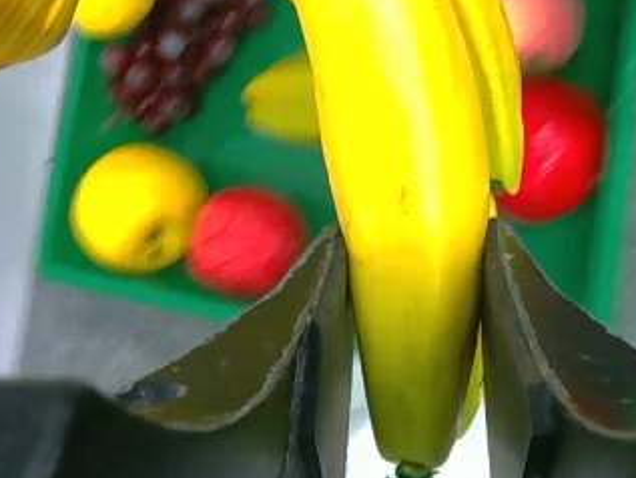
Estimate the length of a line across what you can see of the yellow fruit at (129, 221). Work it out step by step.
Actual span ≈ 8.1 cm
Edges: (112, 270), (157, 148)
Apparent span = √((157 − 112)² + (270 − 148)²) = 130 px
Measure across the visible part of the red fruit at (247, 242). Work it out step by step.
Actual span ≈ 6.4 cm
Edges: (231, 294), (265, 191)
Apparent span = √((265 − 231)² + (294 − 191)²) = 108 px
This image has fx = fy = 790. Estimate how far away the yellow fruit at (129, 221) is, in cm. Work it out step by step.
Depth = focal length × actual span ÷ apparent span = 790 × 8.1 ÷ 130 = 49.2 cm
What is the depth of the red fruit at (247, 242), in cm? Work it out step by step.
Depth = focal length × actual span ÷ apparent span = 790 × 6.4 ÷ 108 = 46.8 cm
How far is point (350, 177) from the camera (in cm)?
12.9
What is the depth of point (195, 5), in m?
0.502
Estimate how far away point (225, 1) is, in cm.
50.2
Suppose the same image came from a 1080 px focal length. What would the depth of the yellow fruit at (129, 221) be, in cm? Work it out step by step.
Depth = focal length × actual span ÷ apparent span = 1080 × 8.1 ÷ 130 = 67.3 cm
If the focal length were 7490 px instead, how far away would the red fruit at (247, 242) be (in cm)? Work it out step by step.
Depth = focal length × actual span ÷ apparent span = 7490 × 6.4 ÷ 108 = 443.9 cm
